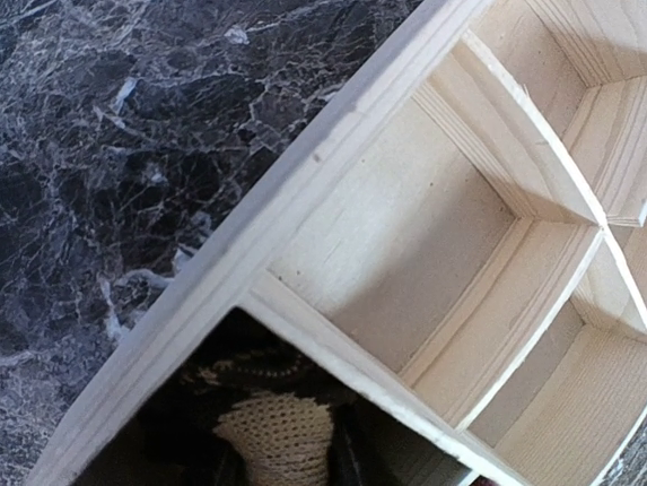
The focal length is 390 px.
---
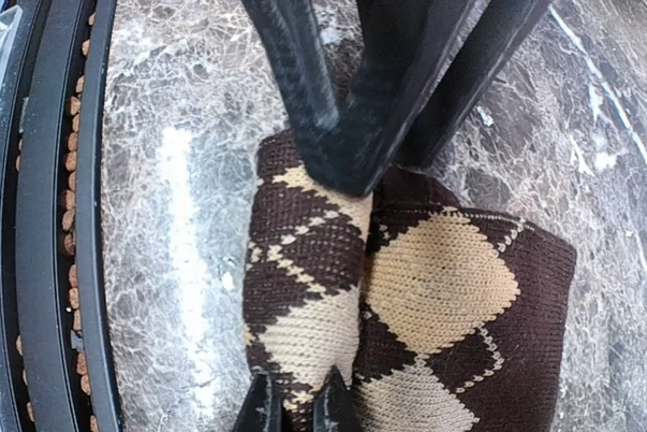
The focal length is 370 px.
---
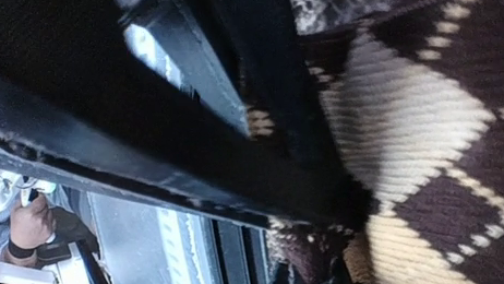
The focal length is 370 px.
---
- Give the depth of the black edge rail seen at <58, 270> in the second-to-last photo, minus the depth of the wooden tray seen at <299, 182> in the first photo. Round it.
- 2 inches
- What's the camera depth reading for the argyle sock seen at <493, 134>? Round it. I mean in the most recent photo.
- about 2 inches
